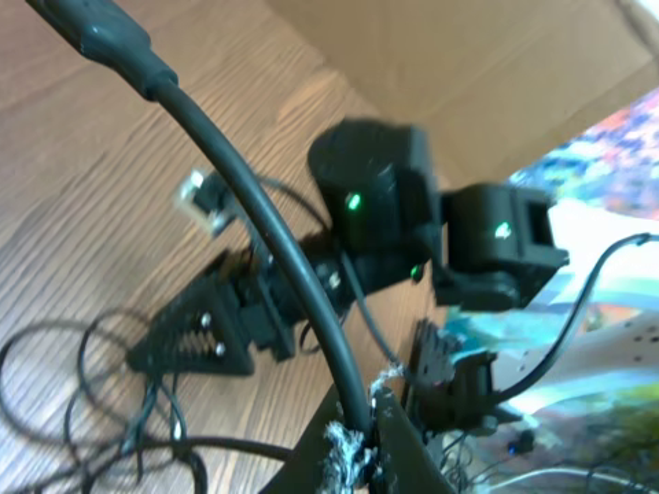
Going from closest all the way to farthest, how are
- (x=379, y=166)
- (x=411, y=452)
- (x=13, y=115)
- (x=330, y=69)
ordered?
(x=411, y=452) < (x=379, y=166) < (x=13, y=115) < (x=330, y=69)

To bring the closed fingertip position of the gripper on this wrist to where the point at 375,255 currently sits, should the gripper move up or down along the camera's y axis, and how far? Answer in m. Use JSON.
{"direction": "up", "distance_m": 0.028}

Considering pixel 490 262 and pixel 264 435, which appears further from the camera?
pixel 264 435

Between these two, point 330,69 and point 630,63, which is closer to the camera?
point 630,63

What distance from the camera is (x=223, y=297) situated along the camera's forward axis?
0.279m

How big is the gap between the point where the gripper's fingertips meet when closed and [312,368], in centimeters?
48.3

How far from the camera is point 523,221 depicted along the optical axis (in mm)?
290

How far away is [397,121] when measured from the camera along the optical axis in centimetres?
94.0

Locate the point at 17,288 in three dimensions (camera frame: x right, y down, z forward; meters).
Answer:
(-0.274, 0.037, 0.416)

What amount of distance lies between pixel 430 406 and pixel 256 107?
0.508m

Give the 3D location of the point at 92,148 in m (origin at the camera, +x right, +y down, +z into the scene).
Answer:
(-0.260, -0.109, 0.515)

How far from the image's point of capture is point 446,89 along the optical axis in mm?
862

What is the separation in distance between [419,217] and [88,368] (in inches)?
13.16

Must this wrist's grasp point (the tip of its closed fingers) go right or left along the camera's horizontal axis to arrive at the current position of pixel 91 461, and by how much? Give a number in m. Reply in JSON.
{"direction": "left", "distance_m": 0.207}

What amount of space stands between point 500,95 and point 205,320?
764 millimetres

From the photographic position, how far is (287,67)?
80.3 centimetres

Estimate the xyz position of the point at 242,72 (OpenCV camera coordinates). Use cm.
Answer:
(-13.7, -27.8, 72.3)

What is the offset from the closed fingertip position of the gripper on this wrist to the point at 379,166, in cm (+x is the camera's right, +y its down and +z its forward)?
(2.1, -7.9, 15.7)

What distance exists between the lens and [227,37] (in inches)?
29.08

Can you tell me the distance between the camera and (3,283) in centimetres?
41.1

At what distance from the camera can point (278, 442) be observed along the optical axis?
49.4 cm

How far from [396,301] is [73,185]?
45.9 cm

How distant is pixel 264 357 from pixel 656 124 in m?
0.828

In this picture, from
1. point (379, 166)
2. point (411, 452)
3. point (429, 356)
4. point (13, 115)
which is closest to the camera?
point (411, 452)

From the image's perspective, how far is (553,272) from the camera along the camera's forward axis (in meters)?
0.281

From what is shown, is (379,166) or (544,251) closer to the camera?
(379,166)

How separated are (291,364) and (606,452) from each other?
141.8 centimetres
